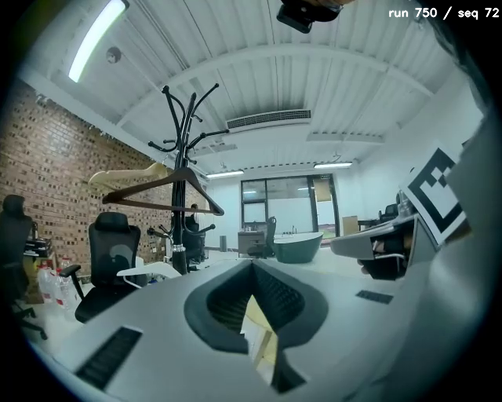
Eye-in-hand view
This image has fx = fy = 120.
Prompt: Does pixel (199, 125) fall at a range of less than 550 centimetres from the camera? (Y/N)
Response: Y.

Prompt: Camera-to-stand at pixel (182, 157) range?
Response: Estimated at 47 centimetres.

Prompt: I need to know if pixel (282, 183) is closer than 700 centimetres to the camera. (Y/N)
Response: Y.

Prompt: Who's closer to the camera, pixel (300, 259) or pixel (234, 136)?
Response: It's pixel (234, 136).

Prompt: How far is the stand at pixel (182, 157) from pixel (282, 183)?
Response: About 511 centimetres, straight-line.

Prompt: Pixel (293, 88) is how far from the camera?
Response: I'd say 168 centimetres.

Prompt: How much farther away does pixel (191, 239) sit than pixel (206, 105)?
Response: Roughly 75 centimetres.

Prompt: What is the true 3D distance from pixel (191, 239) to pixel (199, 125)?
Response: Roughly 284 centimetres.

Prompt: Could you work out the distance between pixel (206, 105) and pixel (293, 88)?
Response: Somewhere around 170 centimetres.

